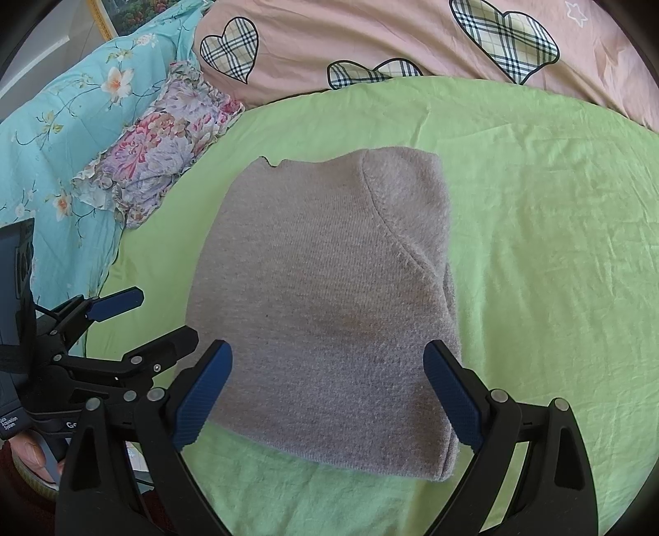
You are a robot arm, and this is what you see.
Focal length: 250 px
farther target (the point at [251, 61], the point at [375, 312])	point at [251, 61]
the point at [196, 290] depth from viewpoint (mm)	213
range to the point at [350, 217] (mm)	194
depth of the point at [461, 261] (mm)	208
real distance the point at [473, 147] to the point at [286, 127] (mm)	332
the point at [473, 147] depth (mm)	270
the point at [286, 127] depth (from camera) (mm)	425
